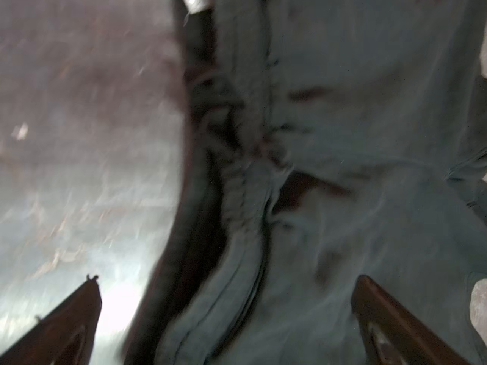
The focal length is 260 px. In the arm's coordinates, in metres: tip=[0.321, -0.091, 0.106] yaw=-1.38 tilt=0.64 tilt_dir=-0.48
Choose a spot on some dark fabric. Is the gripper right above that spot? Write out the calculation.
Dark fabric: at (349, 116)
Where the gripper would land: (166, 224)
Gap right in the image ≈ 0.150 m
Gap up in the image ≈ 0.077 m
Image right, in the arm's axes = (cos(yaw), sin(yaw)) = (cos(-1.38), sin(-1.38)) = (0.190, -0.982)
Image up, in the arm's axes = (-sin(yaw), cos(yaw)) = (0.982, 0.190)
Move = gap right · image right + gap up · image up = 0.150 · (0.190, -0.982) + 0.077 · (0.982, 0.190) = (0.104, -0.133) m
Target = tip + move = (0.321, -0.091) + (0.104, -0.133) = (0.425, -0.224) m
Length of the move = √(0.104² + (-0.133)²) = 0.169 m
Lined up (within 0.02 m)? 0.169 ≥ 0.02, so no
